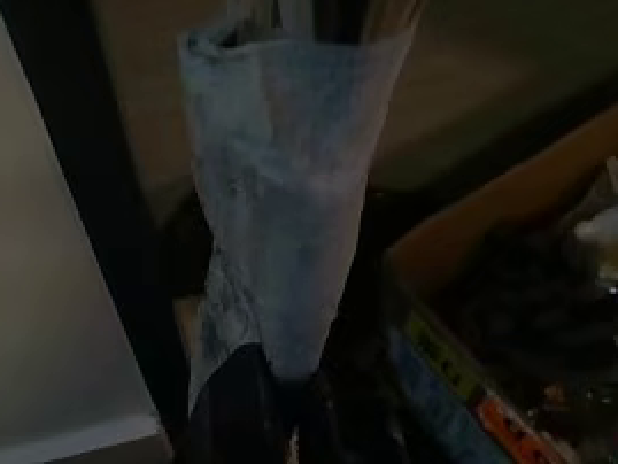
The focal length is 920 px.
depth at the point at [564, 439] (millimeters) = 697
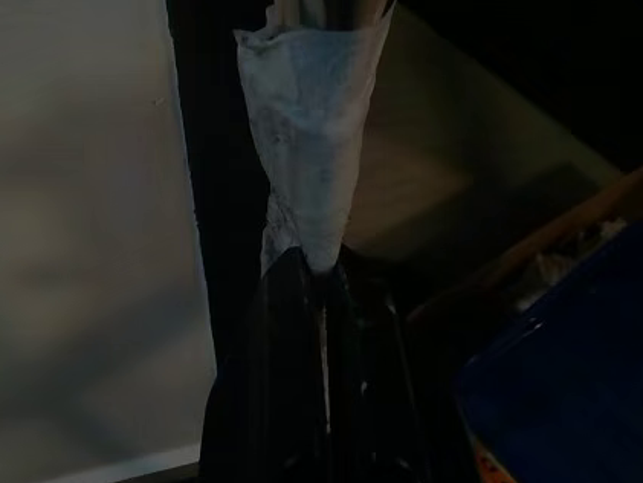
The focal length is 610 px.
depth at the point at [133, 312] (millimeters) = 344
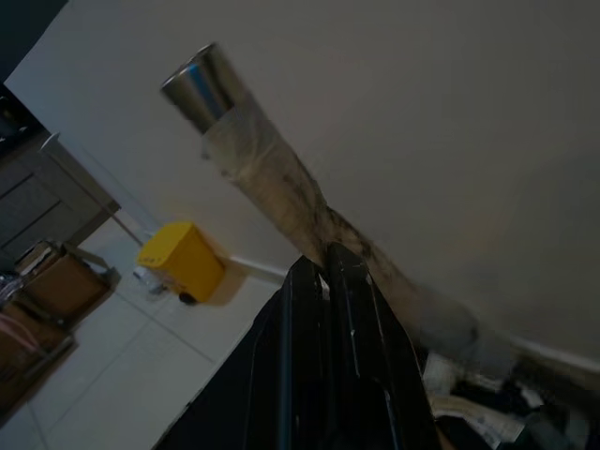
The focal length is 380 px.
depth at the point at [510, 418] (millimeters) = 688
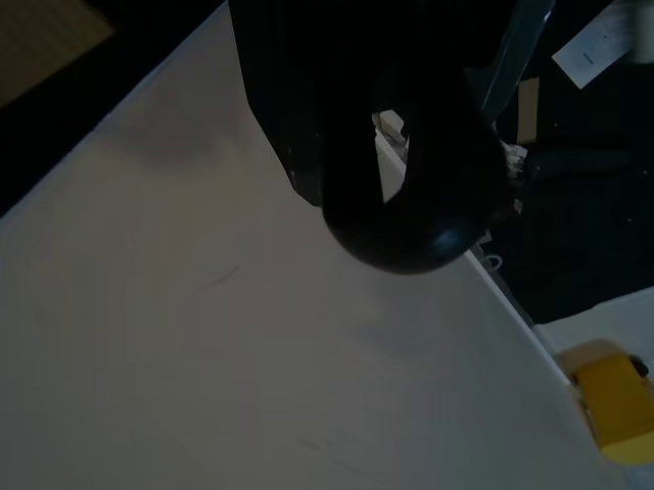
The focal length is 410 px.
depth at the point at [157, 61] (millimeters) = 317
